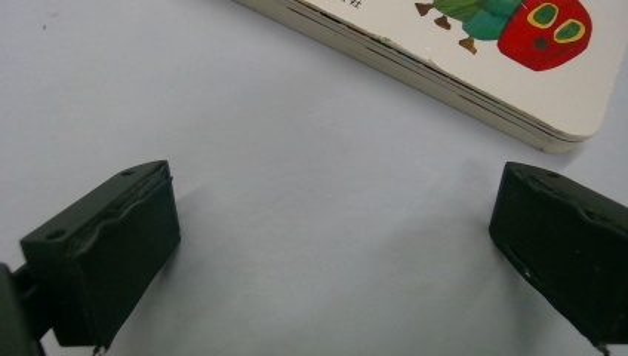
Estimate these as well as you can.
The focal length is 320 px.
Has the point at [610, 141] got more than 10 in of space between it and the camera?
nope
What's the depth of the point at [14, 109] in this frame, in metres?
0.132 m.
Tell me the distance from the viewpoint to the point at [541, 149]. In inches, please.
The depth is 5.4 in.
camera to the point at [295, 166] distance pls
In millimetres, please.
It's roughly 133 mm from the lens.
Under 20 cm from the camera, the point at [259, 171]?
yep
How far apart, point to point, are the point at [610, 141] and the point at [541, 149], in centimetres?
About 2.9 cm, straight-line.
